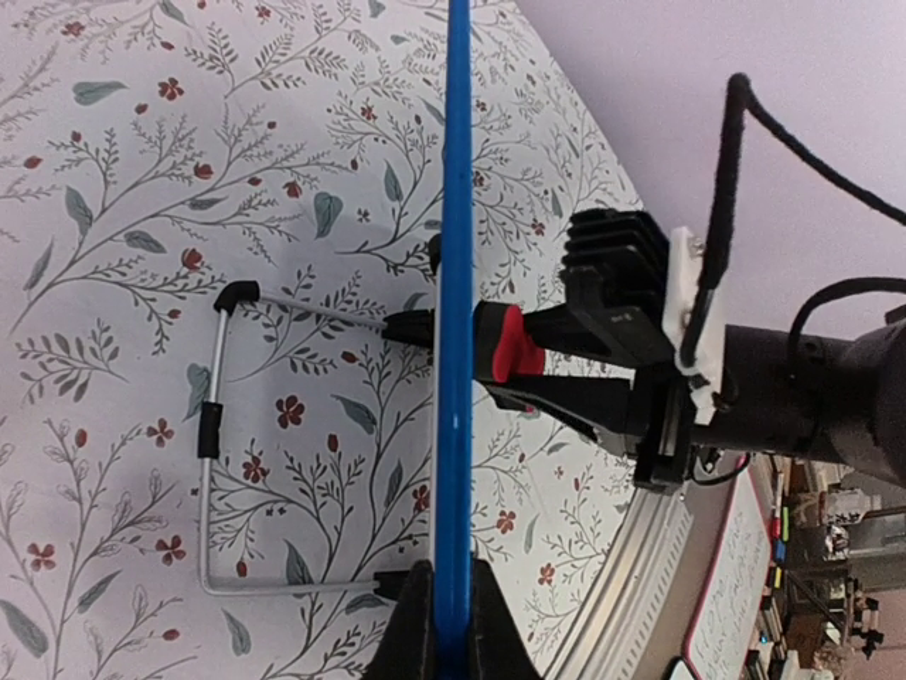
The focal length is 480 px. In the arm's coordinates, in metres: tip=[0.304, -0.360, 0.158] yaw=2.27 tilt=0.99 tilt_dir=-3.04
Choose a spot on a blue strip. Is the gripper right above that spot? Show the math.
Blue strip: pixel (455, 255)
Spot straight below the gripper: (241, 518)
Gap right in the image ≈ -0.018 m, ignoring height (the point only appears right of the landing spot because of the viewpoint)
Gap up in the image ≈ 0.059 m
Image right, in the arm's axes = (cos(yaw), sin(yaw)) = (cos(2.27), sin(2.27)) = (-0.644, 0.765)
Image up, in the arm's axes = (-sin(yaw), cos(yaw)) = (-0.765, -0.644)
Move = gap right × image right + gap up × image up = -0.018 × (-0.644, 0.765) + 0.059 × (-0.765, -0.644) = (-0.034, -0.052) m
Goal = tip + move = (0.304, -0.360) + (-0.034, -0.052) = (0.270, -0.412) m
Distance to move = √((-0.034)² + (-0.052)²) = 0.062 m
Lined up (within 0.02 m)? 0.062 ≥ 0.02, so no
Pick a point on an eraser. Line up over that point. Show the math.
Eraser: pixel (510, 346)
Spot straight below the gripper: (241, 518)
Gap right in the image ≈ 0.091 m
Gap up in the image ≈ 0.083 m
Image right, in the arm's axes = (cos(yaw), sin(yaw)) = (cos(2.27), sin(2.27)) = (-0.644, 0.765)
Image up, in the arm's axes = (-sin(yaw), cos(yaw)) = (-0.765, -0.644)
Move = gap right × image right + gap up × image up = 0.091 × (-0.644, 0.765) + 0.083 × (-0.765, -0.644) = (-0.122, 0.016) m
Goal = tip + move = (0.304, -0.360) + (-0.122, 0.016) = (0.182, -0.344) m
Distance to move = √((-0.122)² + 0.016²) = 0.123 m
Lined up to begin with (within 0.02 m)? 0.123 ≥ 0.02, so no
